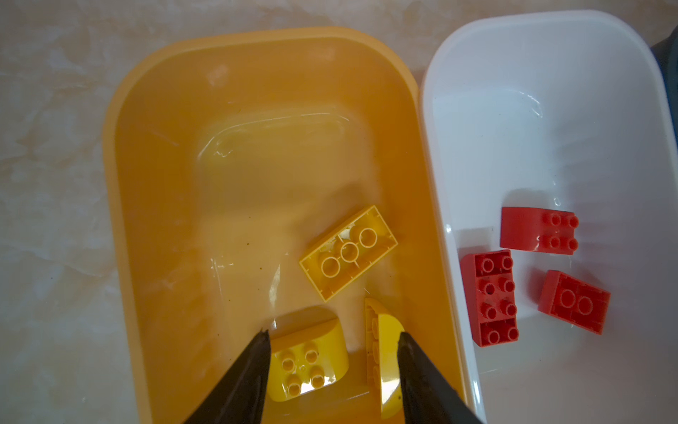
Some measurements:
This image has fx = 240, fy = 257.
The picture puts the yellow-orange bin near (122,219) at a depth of 0.111 m.
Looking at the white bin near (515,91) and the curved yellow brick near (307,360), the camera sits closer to the curved yellow brick.
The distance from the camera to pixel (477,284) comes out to 0.179 m.
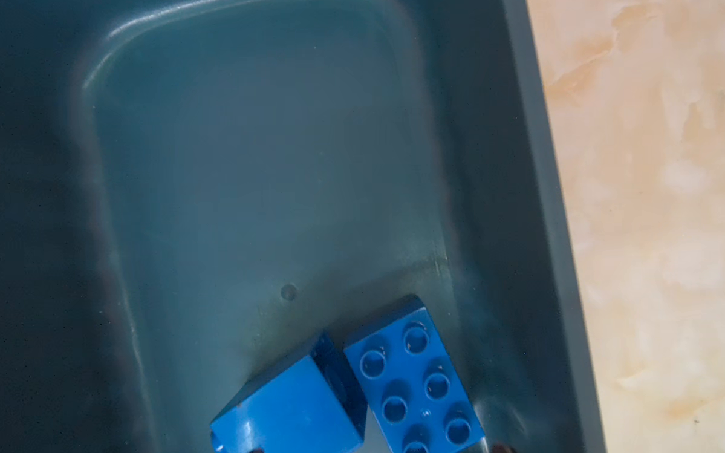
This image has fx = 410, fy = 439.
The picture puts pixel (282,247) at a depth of 0.159 m.
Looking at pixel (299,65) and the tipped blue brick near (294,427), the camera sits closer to the tipped blue brick near (294,427).
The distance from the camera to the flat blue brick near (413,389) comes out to 0.137 m.
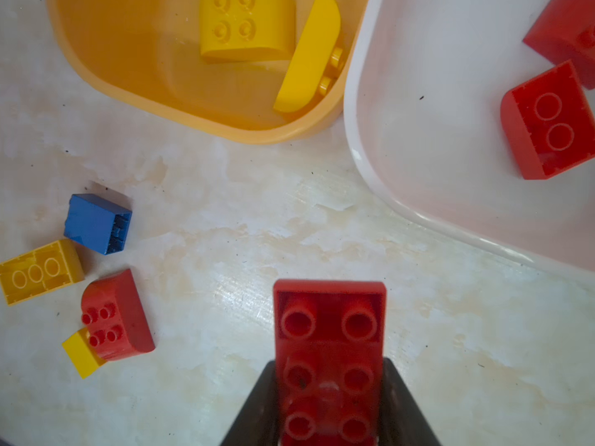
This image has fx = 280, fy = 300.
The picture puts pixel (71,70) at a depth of 0.234 m.
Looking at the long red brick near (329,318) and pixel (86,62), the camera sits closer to the long red brick near (329,318).
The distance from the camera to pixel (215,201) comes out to 0.213 m.
